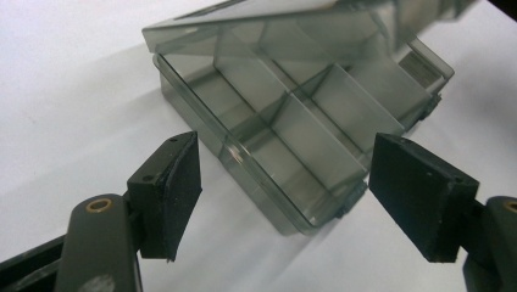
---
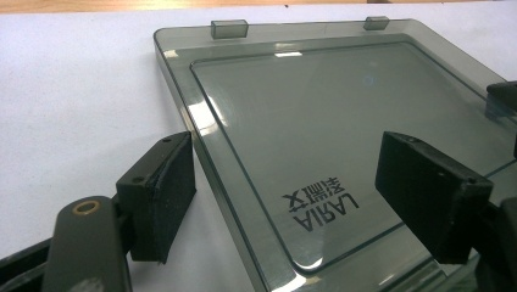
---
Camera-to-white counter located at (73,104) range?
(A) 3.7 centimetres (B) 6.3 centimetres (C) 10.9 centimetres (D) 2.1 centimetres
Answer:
(C) 10.9 centimetres
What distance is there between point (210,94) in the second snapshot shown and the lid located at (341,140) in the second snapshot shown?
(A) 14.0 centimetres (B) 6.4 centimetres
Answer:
(B) 6.4 centimetres
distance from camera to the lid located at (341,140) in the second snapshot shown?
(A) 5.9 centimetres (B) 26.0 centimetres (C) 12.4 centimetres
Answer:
(C) 12.4 centimetres
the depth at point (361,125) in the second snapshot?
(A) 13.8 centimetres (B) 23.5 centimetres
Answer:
(A) 13.8 centimetres
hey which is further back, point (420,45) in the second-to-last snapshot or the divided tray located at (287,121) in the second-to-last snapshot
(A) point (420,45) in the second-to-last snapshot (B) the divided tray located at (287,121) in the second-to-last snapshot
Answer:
(A) point (420,45) in the second-to-last snapshot
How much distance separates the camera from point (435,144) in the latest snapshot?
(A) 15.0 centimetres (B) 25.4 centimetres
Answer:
(A) 15.0 centimetres
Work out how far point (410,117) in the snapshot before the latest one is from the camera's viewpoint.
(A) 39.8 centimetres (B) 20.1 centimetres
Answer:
(B) 20.1 centimetres
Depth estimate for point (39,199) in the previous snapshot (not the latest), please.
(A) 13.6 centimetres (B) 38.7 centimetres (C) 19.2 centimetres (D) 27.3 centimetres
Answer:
(A) 13.6 centimetres
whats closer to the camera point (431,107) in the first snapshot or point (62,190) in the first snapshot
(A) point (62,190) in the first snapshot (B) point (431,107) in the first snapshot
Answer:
(A) point (62,190) in the first snapshot
